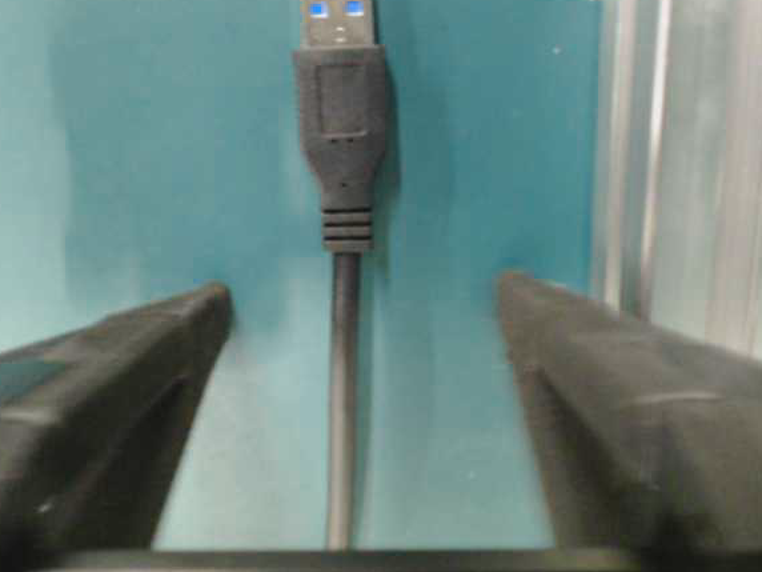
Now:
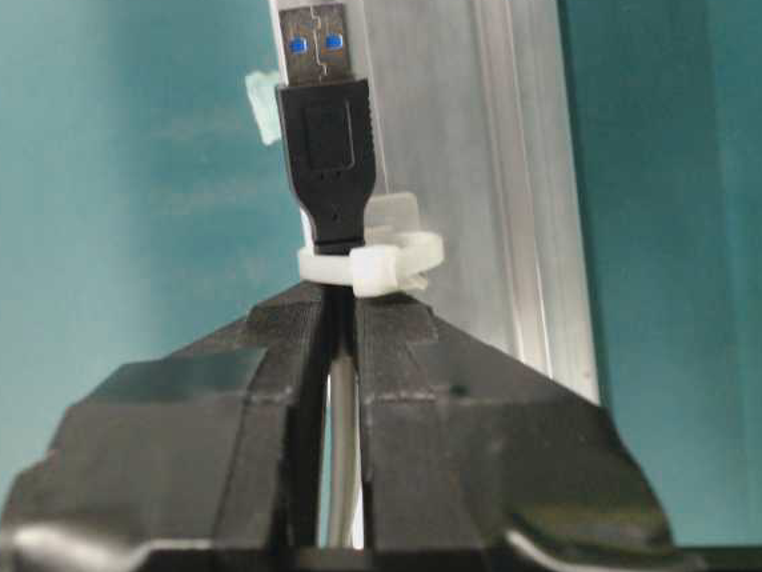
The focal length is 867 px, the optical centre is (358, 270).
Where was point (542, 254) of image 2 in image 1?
out of view
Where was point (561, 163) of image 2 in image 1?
out of view
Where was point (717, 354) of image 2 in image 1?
out of view
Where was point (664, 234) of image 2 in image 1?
out of view
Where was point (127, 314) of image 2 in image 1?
out of view
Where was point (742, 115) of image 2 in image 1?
out of view
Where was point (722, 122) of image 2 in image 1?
out of view
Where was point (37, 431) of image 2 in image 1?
out of view
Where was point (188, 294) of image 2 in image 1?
out of view
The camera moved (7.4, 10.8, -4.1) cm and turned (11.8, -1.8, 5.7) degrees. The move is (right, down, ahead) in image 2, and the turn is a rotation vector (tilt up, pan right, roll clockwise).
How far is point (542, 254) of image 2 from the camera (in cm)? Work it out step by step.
Same point in image 1: out of view, so can't triangulate
Estimated depth ≈ 19.2 cm
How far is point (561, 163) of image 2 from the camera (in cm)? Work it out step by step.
Same point in image 1: out of view, so can't triangulate
Estimated depth ≈ 18.8 cm
